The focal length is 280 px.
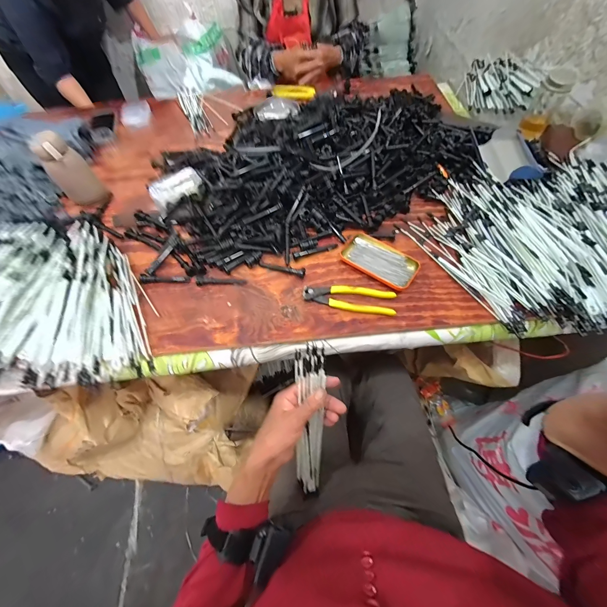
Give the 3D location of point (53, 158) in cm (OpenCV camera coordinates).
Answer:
(-53.2, -31.0, 60.0)

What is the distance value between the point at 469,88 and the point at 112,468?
5.718 ft

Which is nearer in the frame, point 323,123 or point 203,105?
point 323,123

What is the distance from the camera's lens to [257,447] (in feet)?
1.213

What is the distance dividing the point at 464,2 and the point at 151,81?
1430mm

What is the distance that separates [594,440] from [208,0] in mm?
2140

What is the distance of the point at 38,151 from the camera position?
58.5cm

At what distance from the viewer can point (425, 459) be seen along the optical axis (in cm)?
57.1

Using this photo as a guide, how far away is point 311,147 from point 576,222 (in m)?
0.541

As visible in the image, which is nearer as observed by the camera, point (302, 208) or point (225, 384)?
point (302, 208)

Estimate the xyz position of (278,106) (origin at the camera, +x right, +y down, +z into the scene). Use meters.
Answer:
(-0.078, -0.604, 0.864)

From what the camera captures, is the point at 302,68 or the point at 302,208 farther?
the point at 302,68

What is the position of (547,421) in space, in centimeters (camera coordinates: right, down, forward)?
(23.0, 11.1, 26.5)

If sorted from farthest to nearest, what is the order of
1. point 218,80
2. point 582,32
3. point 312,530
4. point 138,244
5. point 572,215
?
point 218,80
point 582,32
point 138,244
point 572,215
point 312,530

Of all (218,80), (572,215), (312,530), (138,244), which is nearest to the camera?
(312,530)

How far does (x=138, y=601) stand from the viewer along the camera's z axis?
93.7 cm

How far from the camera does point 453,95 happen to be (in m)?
0.929

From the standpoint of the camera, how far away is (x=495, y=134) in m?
0.676

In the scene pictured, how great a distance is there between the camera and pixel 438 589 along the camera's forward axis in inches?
9.64

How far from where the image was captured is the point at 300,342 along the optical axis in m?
0.497

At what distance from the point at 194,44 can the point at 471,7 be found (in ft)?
3.887

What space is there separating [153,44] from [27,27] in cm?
48.1

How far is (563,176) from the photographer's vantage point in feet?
1.854
